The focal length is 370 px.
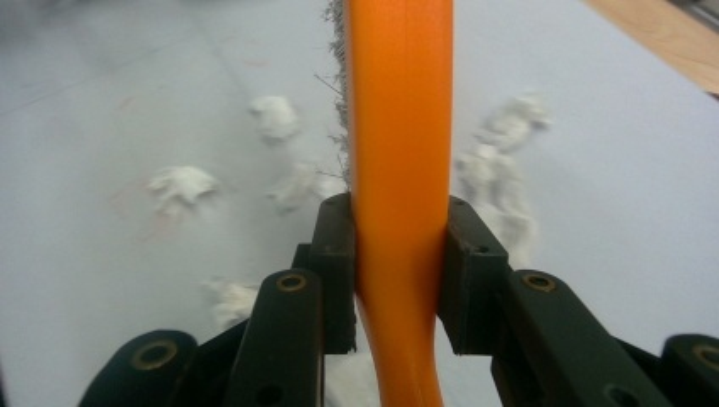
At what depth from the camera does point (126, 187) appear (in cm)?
25.0

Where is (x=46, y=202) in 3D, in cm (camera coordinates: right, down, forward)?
(-20.9, 0.0, 24.5)

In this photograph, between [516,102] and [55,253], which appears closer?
[55,253]

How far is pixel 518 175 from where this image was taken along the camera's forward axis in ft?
0.78

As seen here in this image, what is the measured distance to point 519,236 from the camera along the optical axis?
0.745 feet

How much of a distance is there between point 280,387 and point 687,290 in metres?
0.27

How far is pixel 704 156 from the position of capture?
0.26 metres

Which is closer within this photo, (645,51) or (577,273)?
(577,273)

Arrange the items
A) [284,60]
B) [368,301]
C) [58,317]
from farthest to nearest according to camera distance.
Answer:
[284,60]
[58,317]
[368,301]

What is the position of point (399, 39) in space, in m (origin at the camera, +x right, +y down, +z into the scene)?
(0.008, -0.033, 0.075)

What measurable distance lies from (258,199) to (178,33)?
0.591 ft

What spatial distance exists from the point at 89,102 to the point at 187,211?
5.14 inches

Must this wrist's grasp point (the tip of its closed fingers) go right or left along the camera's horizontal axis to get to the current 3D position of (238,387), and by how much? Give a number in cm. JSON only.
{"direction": "left", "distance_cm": 2.5}

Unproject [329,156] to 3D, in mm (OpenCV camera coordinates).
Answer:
(-20, -32, 260)

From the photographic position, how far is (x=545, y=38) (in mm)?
308

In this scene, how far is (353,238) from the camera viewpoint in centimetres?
8.4

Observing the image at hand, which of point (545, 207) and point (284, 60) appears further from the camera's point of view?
point (284, 60)

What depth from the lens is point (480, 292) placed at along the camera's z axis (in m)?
0.08

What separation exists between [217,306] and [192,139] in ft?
0.42

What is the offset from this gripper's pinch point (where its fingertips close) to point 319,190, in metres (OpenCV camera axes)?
(-0.035, -0.015, 0.134)

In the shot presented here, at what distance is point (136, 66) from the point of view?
296 mm

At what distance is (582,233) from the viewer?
0.776 ft

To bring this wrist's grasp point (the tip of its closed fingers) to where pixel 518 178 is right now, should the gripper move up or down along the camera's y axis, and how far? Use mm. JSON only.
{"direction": "up", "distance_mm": 22}

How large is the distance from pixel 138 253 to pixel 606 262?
293mm

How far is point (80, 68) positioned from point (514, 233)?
0.35 meters

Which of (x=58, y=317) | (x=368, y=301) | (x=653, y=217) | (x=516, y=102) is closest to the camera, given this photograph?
(x=368, y=301)

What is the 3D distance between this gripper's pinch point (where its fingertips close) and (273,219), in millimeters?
143
